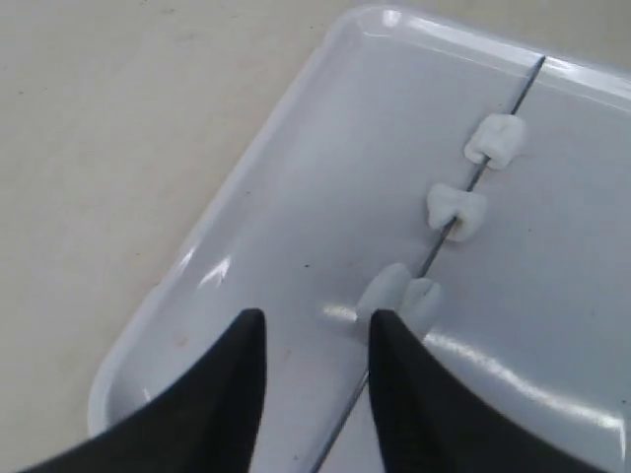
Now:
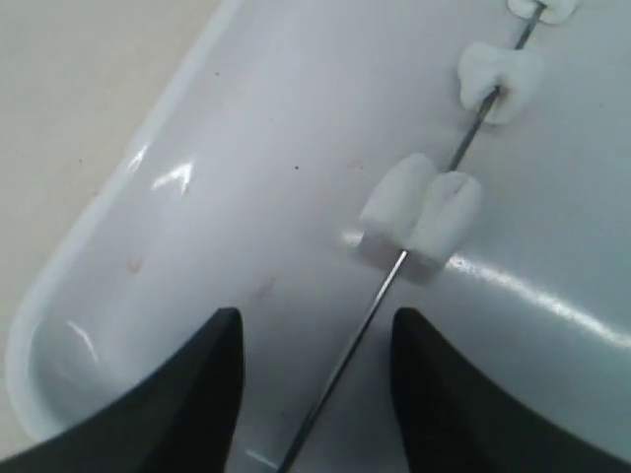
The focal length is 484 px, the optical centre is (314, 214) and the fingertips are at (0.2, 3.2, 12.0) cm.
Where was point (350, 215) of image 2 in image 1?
[348, 307]
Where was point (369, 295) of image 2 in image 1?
[362, 367]
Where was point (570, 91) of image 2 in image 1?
[506, 222]
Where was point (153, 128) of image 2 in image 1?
[200, 232]
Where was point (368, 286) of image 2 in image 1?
[360, 358]
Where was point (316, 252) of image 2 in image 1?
[323, 335]
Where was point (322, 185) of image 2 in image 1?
[328, 283]
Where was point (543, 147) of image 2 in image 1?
[487, 262]
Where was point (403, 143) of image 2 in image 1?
[387, 250]
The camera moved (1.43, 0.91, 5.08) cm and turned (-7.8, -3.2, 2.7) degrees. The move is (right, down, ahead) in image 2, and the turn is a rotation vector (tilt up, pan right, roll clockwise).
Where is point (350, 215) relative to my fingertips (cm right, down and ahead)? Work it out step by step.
Match in image 1: (348, 307)
Lens distortion: small
Without the rotation = (348, 307) rotated by (7.8, 3.2, -2.7) degrees = (377, 238)
Disparity in x = 377 - 350 = 27 px
Pixels from centre = 377 - 314 = 63 px
Depth = (focal length × move right - pixels from centre × move ahead) / disparity = (484 × 1.43 - 63 × 5.08) / 27 = (692.12 - 320.04) / 27 = 372.08 / 27 = 13.8 cm
Right of the camera = (x - centre x) × depth / focal length = (350 - 314) × 13.8 / 484 = 1.0 cm
Down from the camera = (y - centre y) × depth / focal length = (215 - 214) × 13.8 / 484 = 0.0 cm
From the fingertips = (right, down, depth) - fingertips = (1.0, 0.0, 13.8) - (0.2, 3.2, 12.0) = (0.8, -3.2, 1.8) cm
Would closing now pinch that exact spot? no
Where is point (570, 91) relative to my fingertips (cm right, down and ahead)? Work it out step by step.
Match in image 1: (506, 222)
Lens distortion: small
Without the rotation = (506, 222) rotated by (7.8, 3.2, -2.7) degrees = (538, 145)
Disparity in y = 145 - 91 = 54 px
Pixels from centre = 145 - 214 = -69 px
Depth = (focal length × move down - pixels from centre × move ahead) / disparity = (484 × 0.91 - (-69) × 5.08) / 54 = (440.44 - (-350.52)) / 54 = 790.96 / 54 = 14.6 cm
Right of the camera = (x - centre x) × depth / focal length = (570 - 314) × 14.6 / 484 = 7.7 cm
Down from the camera = (y - centre y) × depth / focal length = (91 - 214) × 14.6 / 484 = -3.7 cm
From the fingertips = (right, down, depth) - fingertips = (7.7, -3.7, 14.6) - (0.2, 3.2, 12.0) = (7.5, -6.9, 2.6) cm
Would closing now pinch that exact spot? no
